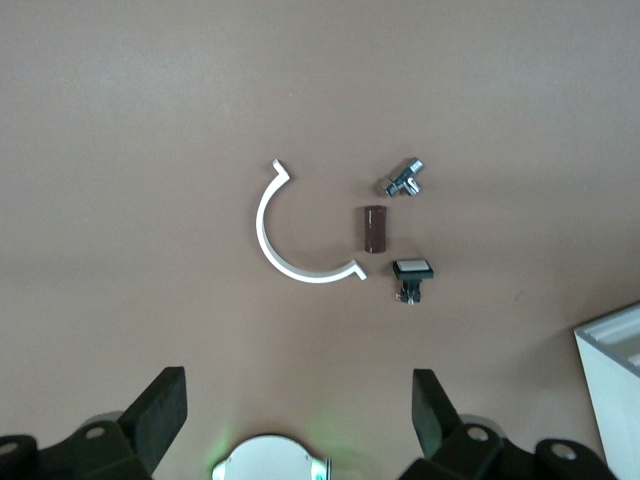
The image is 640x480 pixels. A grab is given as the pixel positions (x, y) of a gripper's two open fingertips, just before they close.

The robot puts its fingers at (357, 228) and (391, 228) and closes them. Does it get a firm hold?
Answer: Yes

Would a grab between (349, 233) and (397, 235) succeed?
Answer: Yes

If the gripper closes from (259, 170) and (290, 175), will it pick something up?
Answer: No

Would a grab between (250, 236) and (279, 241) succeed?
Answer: Yes

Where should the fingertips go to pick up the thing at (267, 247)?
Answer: [[265, 260], [282, 248]]

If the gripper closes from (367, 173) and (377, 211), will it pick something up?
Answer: No

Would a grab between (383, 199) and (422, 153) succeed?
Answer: Yes

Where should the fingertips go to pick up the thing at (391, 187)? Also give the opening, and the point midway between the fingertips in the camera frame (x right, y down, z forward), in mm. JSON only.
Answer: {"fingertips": [[393, 164], [416, 198]], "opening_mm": 57, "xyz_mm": [110, -84, 520]}

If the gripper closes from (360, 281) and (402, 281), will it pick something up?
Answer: No

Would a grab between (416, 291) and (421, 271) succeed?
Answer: No

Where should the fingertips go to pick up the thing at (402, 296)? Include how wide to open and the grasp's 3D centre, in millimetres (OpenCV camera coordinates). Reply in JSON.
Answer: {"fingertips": [[383, 277], [436, 275]], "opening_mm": 78, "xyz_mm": [125, 46, 556]}

